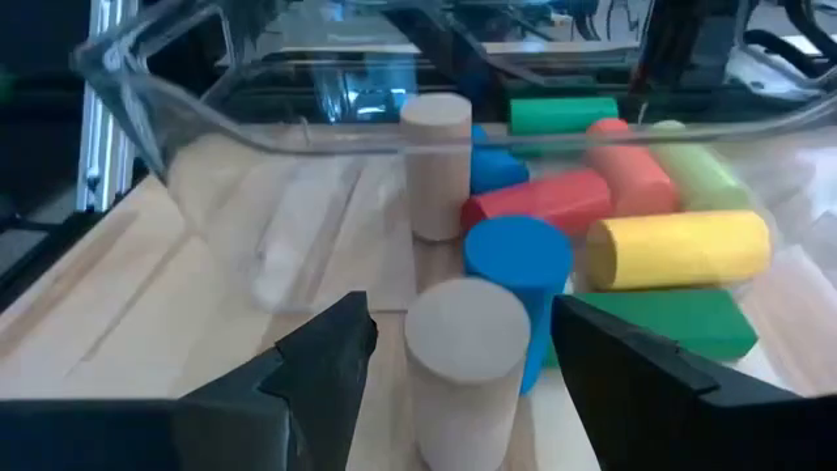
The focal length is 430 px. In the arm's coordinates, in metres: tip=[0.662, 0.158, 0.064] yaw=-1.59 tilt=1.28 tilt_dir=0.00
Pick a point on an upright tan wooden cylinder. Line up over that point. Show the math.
Upright tan wooden cylinder: pixel (466, 366)
Spot straight below the gripper: (465, 311)
Offset right in the image ≈ -0.002 m
Offset up in the image ≈ -0.018 m
Image right, in the arm's axes = (cos(yaw), sin(yaw)) = (cos(-1.59), sin(-1.59)) = (-0.019, -1.000)
Image up, in the arm's axes = (-sin(yaw), cos(yaw)) = (1.000, -0.019)
Move = offset right × image right + offset up × image up = -0.002 × (-0.019, -1.000) + (-0.018) × (1.000, -0.019) = (-0.018, 0.002) m
Goal = tip + move = (0.662, 0.158) + (-0.018, 0.002) = (0.644, 0.160) m
Distance to move = √((-0.018)² + 0.002²) = 0.018 m
Lined up already (within 0.02 m)? 0.018 < 0.02, so yes
